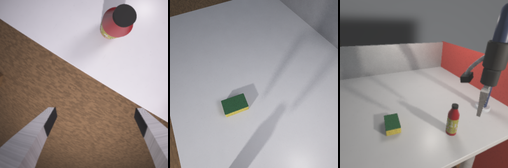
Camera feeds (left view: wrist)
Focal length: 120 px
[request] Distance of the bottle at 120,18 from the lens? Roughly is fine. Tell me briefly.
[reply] The bottle at 120,18 sits 12 centimeters from the camera.
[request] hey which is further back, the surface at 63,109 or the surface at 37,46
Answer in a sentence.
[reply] Depth comparison of the surface at 63,109 and the surface at 37,46: the farther is the surface at 63,109.
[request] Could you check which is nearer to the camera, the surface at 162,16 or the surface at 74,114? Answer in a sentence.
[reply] Depth-wise, of the surface at 162,16 and the surface at 74,114, the nearer is the surface at 162,16.
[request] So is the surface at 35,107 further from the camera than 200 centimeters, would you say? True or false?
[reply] False
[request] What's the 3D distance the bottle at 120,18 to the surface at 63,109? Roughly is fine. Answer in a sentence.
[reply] In the real scene, the bottle at 120,18 and the surface at 63,109 are separated by 130 centimeters, point to point.
